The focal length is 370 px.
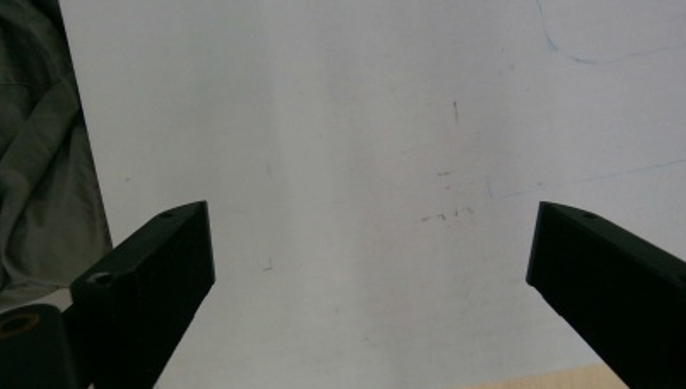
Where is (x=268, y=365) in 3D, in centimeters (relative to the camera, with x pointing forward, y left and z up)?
(24.3, 4.9, -11.3)

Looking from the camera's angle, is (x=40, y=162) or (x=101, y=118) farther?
(x=40, y=162)

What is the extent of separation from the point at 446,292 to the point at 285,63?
0.179m

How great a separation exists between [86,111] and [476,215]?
26.1cm

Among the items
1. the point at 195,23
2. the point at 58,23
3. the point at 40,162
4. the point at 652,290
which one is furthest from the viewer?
the point at 58,23

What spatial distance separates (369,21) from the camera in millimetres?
234

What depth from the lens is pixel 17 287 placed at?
1.099ft

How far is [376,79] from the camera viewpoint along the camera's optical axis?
23.5cm

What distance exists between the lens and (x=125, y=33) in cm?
23.4

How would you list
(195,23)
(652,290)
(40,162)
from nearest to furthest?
(652,290), (195,23), (40,162)

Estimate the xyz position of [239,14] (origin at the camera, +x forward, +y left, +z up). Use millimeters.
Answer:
(233, 65, 114)

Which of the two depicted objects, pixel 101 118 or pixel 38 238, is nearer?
pixel 101 118

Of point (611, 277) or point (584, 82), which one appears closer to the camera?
point (611, 277)

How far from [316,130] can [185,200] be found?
0.096 metres

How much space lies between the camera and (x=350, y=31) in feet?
0.767

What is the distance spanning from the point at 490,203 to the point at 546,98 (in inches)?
2.96

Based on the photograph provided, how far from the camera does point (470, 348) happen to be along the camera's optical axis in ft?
0.794

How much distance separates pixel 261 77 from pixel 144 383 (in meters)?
0.199

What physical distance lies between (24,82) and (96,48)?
183 mm

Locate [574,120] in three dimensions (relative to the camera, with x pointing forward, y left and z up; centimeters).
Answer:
(23.6, -14.6, 4.7)

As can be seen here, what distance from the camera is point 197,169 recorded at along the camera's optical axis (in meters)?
0.237

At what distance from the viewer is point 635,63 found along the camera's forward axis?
23.5 cm

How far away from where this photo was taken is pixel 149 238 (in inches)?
3.03
